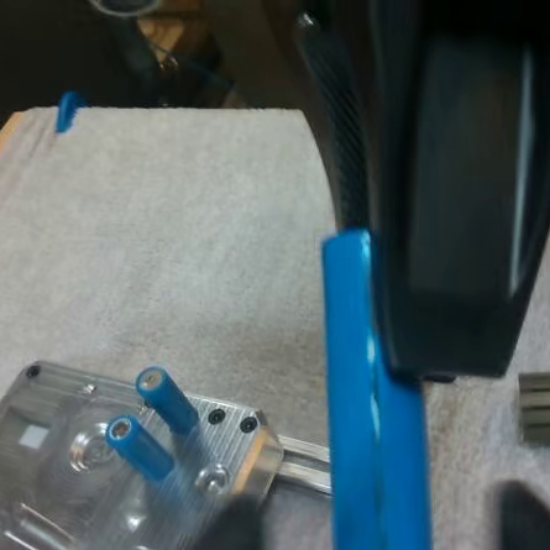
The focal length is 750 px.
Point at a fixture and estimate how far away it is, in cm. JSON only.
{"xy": [50, 518], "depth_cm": 42.5}
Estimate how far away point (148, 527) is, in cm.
40.9
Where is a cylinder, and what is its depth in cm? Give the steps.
Location: (142, 450)
Endpoints: (125, 460), (151, 434)
Size in pixels = √((151 − 125)² + (460 − 434)²) = 37 px
Physical size ≈ 1.9 cm
Depth = focal length × physical size / size in pixels = 750 × 1.9 / 37 = 38.5 cm
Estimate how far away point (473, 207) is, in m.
0.132
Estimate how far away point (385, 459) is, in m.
0.133
